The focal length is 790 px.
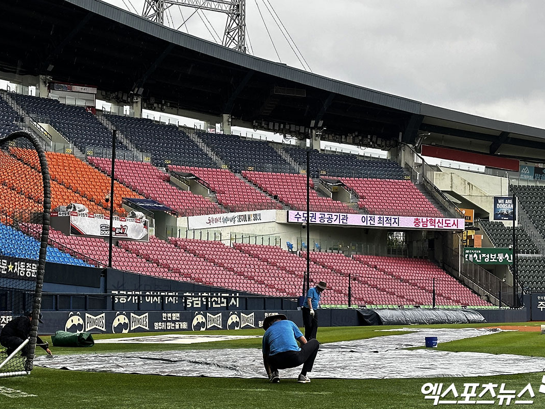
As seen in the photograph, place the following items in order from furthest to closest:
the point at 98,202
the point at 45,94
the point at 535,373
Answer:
1. the point at 45,94
2. the point at 98,202
3. the point at 535,373

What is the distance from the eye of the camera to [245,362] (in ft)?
46.3

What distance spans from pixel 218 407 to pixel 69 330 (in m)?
17.6

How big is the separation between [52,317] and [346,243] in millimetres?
30030

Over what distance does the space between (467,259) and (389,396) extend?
43796 mm

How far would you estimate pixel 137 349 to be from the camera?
17631mm

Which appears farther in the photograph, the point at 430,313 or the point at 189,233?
the point at 189,233

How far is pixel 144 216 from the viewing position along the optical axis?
41722 mm

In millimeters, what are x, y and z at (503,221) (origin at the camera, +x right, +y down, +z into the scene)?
(16550, 1235, 56956)

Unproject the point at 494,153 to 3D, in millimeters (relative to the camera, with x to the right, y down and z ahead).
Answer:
(18020, -4151, 64446)

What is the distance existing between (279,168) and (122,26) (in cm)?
1486

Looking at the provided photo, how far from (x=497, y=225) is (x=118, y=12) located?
29961 millimetres

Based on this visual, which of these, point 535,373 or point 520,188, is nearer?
point 535,373

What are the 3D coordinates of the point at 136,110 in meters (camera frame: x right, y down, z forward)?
(-9.63, -6.63, 55.78)

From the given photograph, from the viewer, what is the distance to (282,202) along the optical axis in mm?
50983

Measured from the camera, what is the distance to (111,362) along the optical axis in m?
14.1

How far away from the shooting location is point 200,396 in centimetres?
971

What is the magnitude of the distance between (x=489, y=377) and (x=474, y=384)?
3.10 feet

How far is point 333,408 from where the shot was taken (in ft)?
28.3

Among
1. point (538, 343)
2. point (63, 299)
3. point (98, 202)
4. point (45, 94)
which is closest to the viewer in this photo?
point (538, 343)

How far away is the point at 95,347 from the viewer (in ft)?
59.8

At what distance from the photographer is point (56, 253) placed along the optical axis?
32.3m
